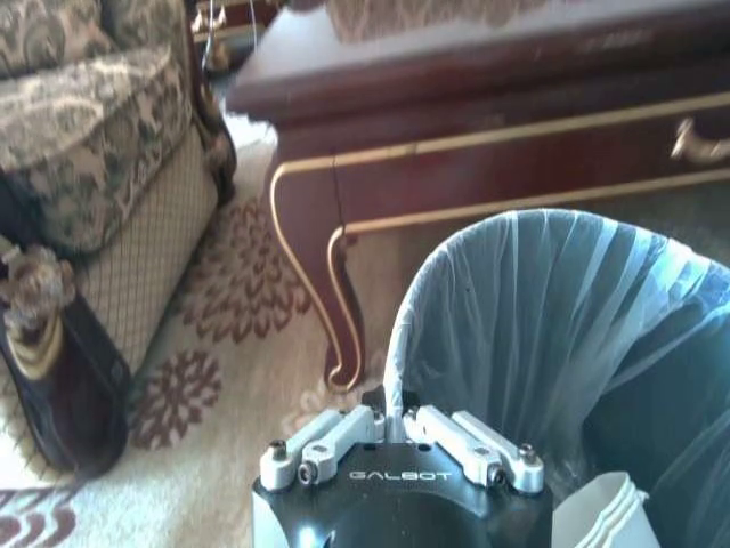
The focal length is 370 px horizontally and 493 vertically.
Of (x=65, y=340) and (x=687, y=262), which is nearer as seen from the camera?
(x=687, y=262)

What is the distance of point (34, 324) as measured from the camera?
590 millimetres

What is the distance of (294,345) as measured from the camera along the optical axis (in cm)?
92.7

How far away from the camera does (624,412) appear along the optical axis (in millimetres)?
252

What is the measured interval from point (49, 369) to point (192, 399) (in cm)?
28.4

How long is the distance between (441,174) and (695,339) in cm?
39.5

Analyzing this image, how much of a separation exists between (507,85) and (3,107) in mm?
966

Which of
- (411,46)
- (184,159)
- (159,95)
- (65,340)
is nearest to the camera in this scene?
(411,46)

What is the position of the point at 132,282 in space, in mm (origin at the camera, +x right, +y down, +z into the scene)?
(-562, 11, 873)

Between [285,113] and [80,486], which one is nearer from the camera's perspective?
[285,113]

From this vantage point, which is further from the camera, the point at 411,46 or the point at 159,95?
the point at 159,95

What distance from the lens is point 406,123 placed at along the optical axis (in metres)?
0.532

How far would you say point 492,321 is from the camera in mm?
247

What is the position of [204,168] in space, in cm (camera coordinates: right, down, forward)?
(-53.3, -26.1, 119.3)

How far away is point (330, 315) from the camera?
72.1 centimetres

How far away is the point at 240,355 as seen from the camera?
93.0 cm

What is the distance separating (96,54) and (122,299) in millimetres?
523

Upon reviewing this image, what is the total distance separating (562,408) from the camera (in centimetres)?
26.5

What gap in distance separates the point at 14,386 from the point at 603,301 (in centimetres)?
82.7

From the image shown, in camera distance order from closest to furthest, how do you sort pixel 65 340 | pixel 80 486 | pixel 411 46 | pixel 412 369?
pixel 412 369 < pixel 411 46 < pixel 65 340 < pixel 80 486

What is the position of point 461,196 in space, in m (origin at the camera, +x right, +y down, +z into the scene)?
(0.147, -0.096, 0.596)

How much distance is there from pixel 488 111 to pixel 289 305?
0.672 meters

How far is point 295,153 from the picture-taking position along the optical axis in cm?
56.2
